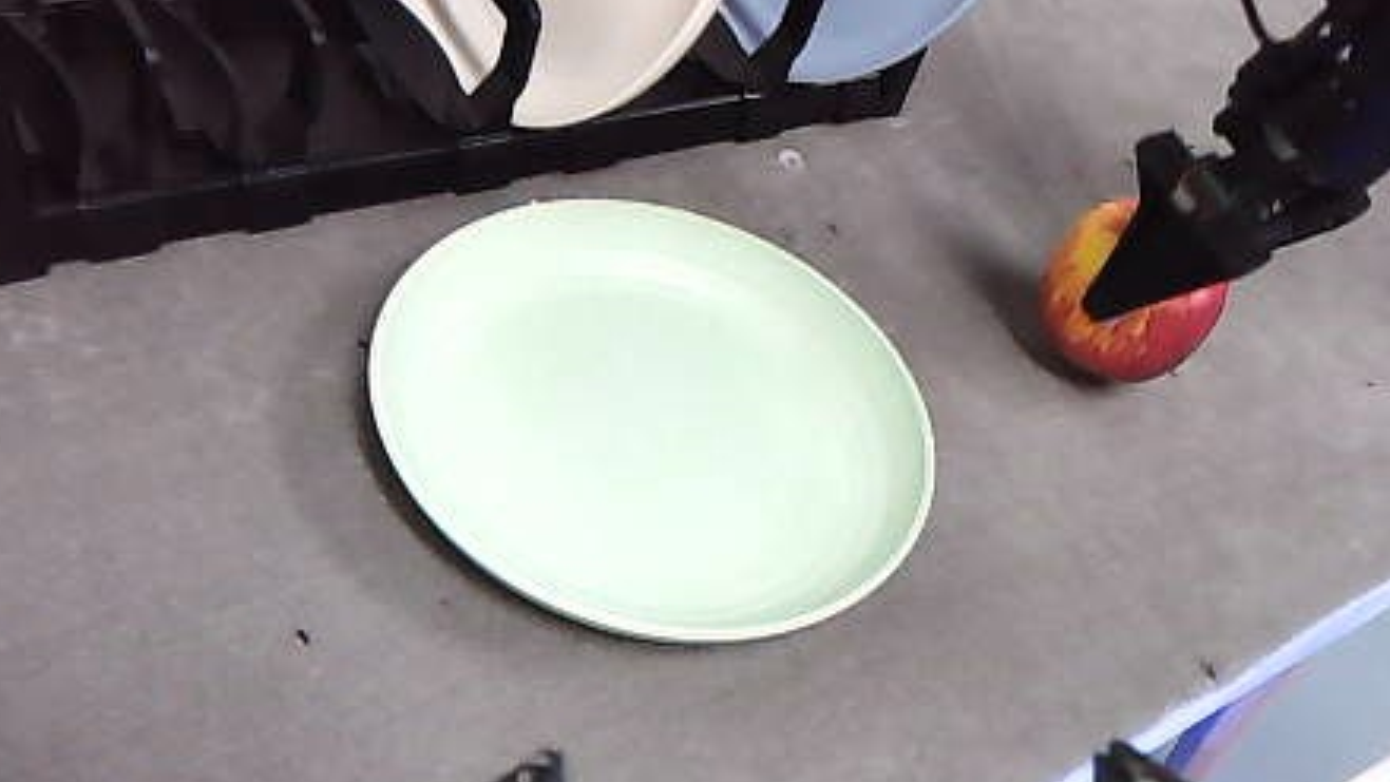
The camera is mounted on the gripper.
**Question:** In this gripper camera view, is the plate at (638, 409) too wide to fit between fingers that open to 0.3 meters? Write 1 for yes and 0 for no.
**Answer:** 0

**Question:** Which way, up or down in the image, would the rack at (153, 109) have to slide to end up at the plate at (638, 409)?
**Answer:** down

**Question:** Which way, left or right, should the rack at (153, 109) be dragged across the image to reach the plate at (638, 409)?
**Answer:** right

